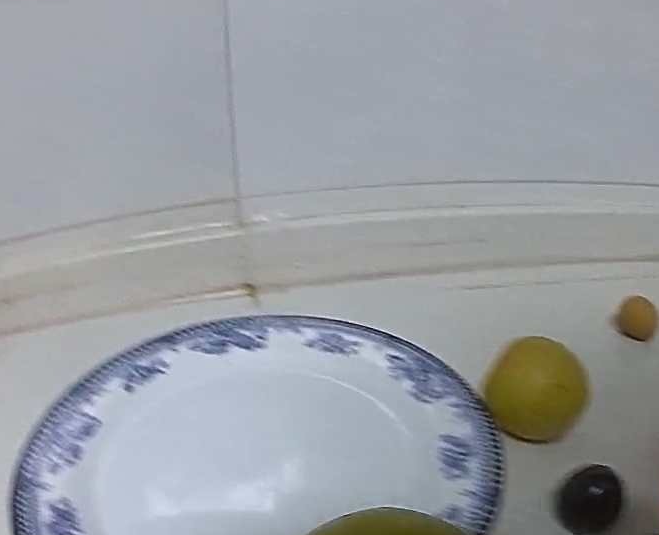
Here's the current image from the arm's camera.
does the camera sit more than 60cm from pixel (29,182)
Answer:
no
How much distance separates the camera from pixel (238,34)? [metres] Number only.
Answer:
0.359
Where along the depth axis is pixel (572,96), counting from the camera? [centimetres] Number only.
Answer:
41.1
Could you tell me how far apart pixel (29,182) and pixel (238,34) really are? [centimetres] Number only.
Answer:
16.0
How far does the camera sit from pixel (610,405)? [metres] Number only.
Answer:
0.294
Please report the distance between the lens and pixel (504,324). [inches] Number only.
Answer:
14.5
